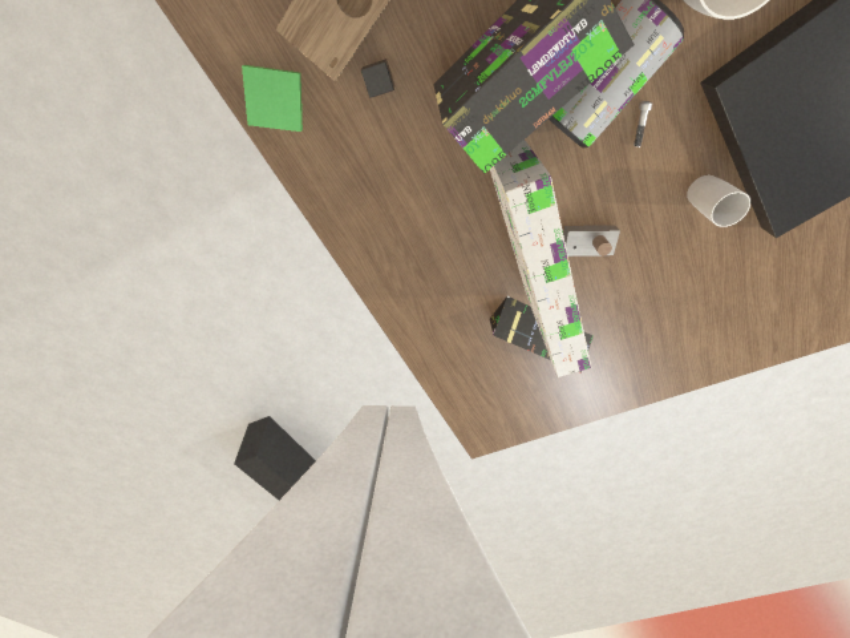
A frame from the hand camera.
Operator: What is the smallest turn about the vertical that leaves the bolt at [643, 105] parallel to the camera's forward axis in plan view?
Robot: 2 deg
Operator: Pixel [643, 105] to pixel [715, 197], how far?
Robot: 13 cm
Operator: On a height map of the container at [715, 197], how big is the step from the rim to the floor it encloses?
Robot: 5 cm
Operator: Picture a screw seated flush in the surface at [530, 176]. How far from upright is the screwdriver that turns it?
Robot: 89 deg
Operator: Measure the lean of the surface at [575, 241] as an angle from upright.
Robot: 89 deg
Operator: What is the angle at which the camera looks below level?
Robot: 53 deg
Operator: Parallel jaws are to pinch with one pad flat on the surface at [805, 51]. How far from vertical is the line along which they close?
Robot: 0 deg
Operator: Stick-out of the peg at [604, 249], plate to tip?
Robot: 2 cm
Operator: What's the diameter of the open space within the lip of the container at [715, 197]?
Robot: 4 cm
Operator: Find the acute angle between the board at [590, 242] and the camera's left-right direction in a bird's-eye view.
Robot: 0 deg
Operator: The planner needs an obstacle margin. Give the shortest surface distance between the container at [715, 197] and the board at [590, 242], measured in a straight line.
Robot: 9 cm
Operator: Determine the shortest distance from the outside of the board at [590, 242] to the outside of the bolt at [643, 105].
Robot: 10 cm
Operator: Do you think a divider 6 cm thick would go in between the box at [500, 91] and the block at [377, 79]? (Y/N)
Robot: N
